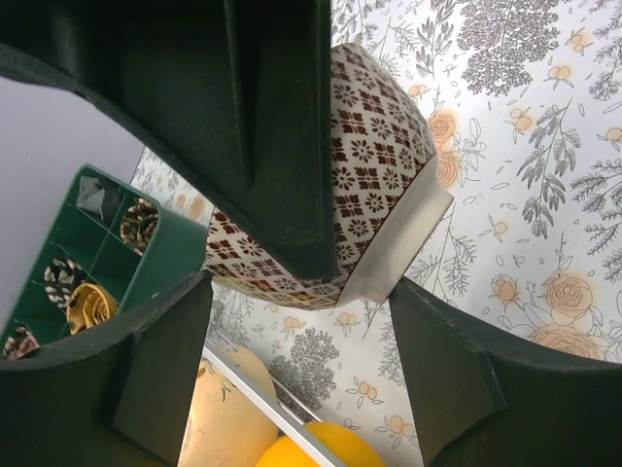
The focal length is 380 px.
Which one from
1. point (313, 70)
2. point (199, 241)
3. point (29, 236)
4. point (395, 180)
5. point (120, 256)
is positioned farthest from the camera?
point (29, 236)

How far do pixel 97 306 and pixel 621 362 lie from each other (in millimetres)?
503

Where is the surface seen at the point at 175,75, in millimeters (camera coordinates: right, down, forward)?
(-29, -37, 86)

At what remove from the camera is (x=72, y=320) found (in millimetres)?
440

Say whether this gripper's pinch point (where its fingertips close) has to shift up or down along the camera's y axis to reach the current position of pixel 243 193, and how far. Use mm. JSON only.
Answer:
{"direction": "up", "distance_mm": 30}

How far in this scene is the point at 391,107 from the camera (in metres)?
0.110

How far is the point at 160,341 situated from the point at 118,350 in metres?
0.022

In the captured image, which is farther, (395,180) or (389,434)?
(389,434)

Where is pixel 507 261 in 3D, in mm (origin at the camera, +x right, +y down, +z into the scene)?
(153, 18, 284)

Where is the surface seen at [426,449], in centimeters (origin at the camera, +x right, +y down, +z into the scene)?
(3.5, 6.0, 10.6)

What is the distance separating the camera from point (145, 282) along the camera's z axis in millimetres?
397

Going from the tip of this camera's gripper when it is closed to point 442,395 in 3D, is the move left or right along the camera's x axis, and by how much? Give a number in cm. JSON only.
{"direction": "right", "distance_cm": 3.6}

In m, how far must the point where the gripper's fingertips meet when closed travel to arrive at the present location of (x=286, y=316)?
0.236

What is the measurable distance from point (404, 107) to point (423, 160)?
0.017 metres

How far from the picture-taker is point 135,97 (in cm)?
8.9

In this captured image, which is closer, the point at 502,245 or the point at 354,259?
the point at 354,259

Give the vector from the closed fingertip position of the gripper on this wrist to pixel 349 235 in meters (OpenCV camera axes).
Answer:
(0.015, -0.018, -0.036)

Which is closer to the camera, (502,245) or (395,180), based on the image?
(395,180)

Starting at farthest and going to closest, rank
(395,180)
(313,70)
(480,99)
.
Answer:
(480,99), (395,180), (313,70)

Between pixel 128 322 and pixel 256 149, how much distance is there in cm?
5.4

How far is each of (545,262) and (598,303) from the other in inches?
1.56

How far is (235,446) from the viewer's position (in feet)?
0.896

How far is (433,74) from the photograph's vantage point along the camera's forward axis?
360mm

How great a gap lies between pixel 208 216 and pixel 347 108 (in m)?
0.397

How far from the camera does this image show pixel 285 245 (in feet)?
0.366

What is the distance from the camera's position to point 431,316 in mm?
100

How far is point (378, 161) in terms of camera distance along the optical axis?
0.348 ft
